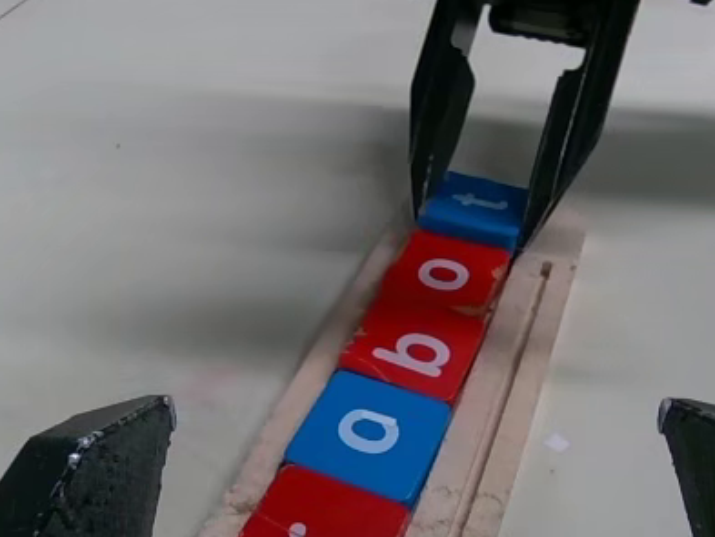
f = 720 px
Operator: Edge to edge, how wide is the blue block located at (372, 435)?
Robot: ~32mm
Operator: What distance is the blue block located at (372, 435) from the camera at?
Robot: ~172mm
